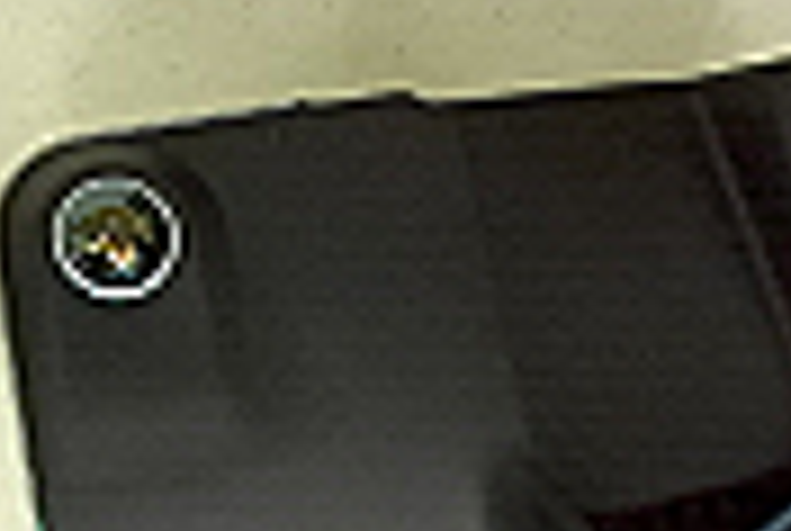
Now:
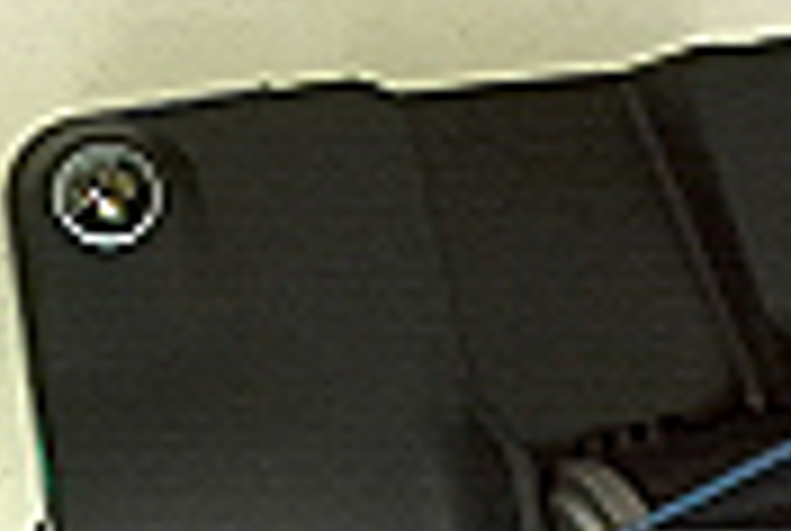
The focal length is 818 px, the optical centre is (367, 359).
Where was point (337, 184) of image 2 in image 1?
[381, 221]
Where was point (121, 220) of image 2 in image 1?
[132, 273]
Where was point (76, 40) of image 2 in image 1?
[63, 14]
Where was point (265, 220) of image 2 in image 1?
[298, 264]
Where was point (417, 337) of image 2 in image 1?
[474, 404]
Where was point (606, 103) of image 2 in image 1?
[673, 115]
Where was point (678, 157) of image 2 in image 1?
[756, 185]
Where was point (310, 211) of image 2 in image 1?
[350, 253]
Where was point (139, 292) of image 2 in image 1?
[152, 351]
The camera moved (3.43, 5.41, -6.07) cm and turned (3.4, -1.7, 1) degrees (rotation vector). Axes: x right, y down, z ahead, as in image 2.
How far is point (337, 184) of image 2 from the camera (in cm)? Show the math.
In image 1: (381, 221)
Lens distortion: small
Without the rotation = (381, 221) rotated by (-3.4, 1.7, -1) degrees = (403, 270)
Shift in y = 270 - 184 = 86 px
Pixels from centre = 270 - 359 = -89 px
Depth = (focal length * move down - pixels from centre * move ahead) / shift = (818 * 5.41 - (-89) * (-6.07)) / 86 = (4425.38 - 540.23) / 86 = 3885.15 / 86 = 45.2 cm
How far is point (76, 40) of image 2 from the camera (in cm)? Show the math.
In image 1: (63, 14)
Lens distortion: small
Without the rotation = (63, 14) rotated by (-3.4, 1.7, -1) degrees = (91, 78)
Shift in y = 78 - 40 = 38 px
Pixels from centre = 78 - 359 = -281 px
Depth = (focal length * move down - pixels from centre * move ahead) / shift = (818 * 5.41 - (-281) * (-6.07)) / 38 = (4425.38 - 1705.67) / 38 = 2719.71 / 38 = 71.6 cm
